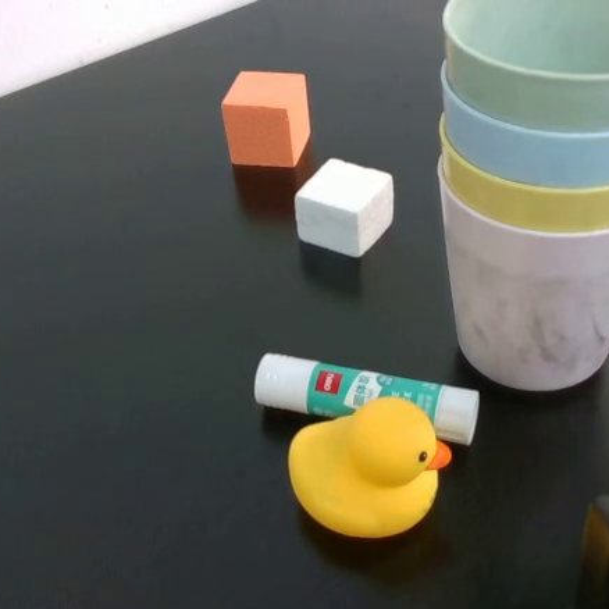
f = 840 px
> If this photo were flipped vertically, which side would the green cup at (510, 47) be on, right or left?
right
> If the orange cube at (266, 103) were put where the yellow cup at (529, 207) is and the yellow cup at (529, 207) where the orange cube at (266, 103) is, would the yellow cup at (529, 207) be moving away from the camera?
yes
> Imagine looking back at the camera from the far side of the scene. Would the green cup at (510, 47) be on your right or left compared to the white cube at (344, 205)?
left
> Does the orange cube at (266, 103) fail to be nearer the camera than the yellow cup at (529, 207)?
yes
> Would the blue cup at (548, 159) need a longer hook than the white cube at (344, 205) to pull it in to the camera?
no
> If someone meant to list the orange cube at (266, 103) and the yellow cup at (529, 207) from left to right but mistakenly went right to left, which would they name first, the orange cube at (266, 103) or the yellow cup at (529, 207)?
the yellow cup
